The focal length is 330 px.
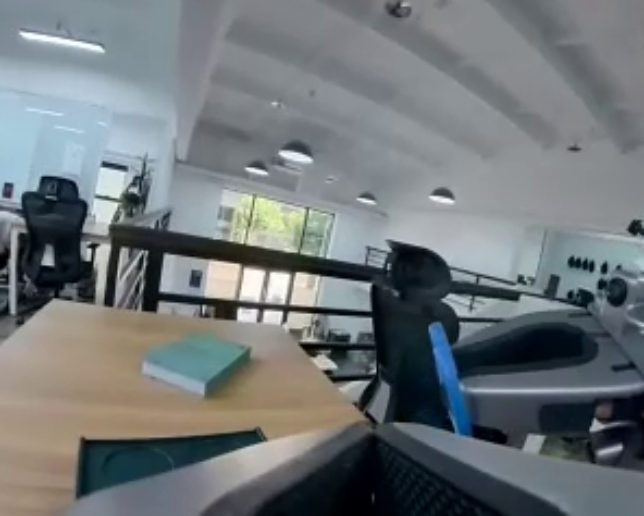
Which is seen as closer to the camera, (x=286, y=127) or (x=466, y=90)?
(x=466, y=90)

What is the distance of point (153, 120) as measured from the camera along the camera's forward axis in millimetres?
4897

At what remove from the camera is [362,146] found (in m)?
6.259

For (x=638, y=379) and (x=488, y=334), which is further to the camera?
(x=488, y=334)

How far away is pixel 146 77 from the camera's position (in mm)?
4545

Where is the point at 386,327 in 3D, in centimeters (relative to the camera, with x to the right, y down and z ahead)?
(23.6, 25.9, 118.4)

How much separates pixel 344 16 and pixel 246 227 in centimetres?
418.0

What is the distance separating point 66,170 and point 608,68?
704.7 cm

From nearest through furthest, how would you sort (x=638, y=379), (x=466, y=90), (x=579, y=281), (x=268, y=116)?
(x=638, y=379) < (x=466, y=90) < (x=579, y=281) < (x=268, y=116)

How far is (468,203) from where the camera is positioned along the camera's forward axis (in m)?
5.797

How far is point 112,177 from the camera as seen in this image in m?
5.017

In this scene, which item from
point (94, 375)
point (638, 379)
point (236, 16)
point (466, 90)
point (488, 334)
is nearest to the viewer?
point (638, 379)

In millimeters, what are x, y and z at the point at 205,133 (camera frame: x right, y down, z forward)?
(-2422, -2545, 6495)

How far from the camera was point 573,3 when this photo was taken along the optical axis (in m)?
2.013

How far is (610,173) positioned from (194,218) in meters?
7.605

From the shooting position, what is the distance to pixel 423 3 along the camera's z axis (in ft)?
9.007

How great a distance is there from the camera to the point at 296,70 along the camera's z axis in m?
4.564

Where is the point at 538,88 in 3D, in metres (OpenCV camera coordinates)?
(2.844, -2.333, 3.586)

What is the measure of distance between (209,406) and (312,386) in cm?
26.9

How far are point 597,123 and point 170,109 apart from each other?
6.456 metres

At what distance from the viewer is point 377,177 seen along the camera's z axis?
20.384 ft

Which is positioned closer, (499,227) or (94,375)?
(94,375)

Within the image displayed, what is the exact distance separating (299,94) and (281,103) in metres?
0.386
